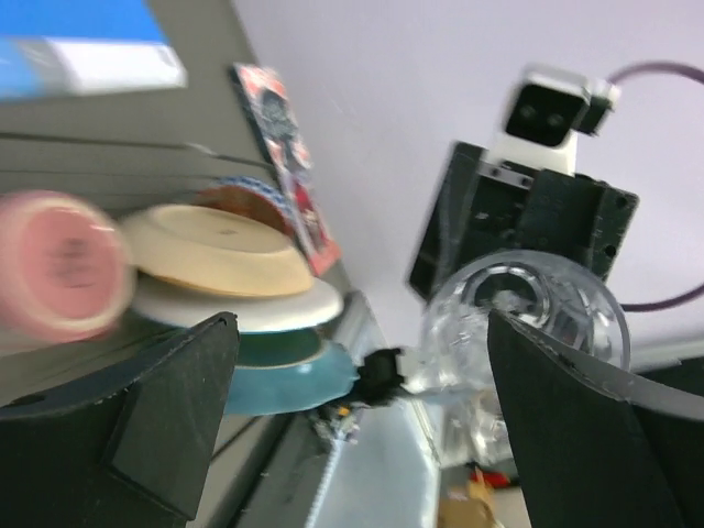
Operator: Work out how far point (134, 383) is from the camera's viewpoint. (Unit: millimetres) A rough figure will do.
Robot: 85 mm
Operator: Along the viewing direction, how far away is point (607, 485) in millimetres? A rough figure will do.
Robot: 75 mm
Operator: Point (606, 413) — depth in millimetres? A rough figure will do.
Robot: 75 mm
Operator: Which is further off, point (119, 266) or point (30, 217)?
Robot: point (119, 266)
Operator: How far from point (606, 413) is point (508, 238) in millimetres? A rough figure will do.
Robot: 224 mm
